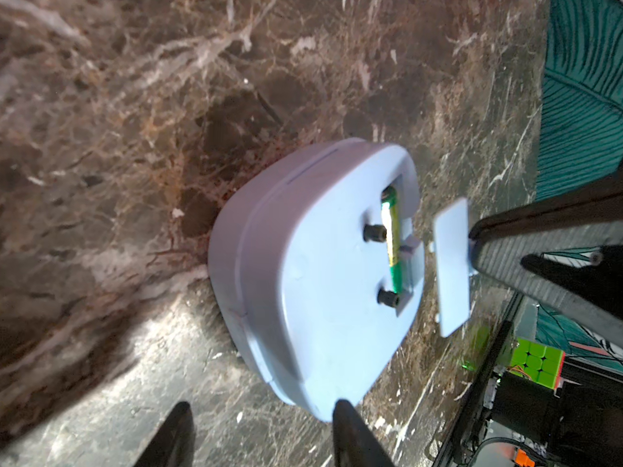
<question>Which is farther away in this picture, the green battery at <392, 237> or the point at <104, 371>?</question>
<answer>the green battery at <392, 237></answer>
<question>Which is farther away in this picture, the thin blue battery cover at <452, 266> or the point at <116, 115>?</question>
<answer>the thin blue battery cover at <452, 266></answer>
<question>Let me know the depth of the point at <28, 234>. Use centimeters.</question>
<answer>about 7.2 centimeters</answer>
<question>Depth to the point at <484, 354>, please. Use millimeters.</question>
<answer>about 464 millimeters</answer>
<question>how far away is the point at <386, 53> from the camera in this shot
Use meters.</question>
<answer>about 0.185 meters</answer>
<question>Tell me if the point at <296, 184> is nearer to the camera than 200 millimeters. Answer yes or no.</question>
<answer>yes</answer>
